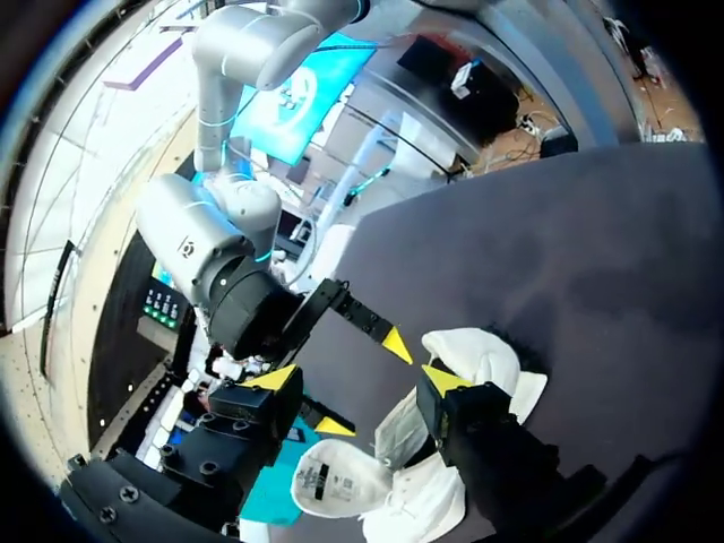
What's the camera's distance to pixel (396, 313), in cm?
Approx. 44.8 cm
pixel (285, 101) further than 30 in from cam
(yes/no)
Yes
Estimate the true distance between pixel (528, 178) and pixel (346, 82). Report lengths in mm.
Approx. 1424 mm
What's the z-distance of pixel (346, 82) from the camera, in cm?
Approx. 113.6 cm
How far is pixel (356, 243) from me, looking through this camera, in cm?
Approx. 89.8 cm
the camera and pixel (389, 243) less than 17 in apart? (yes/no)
No
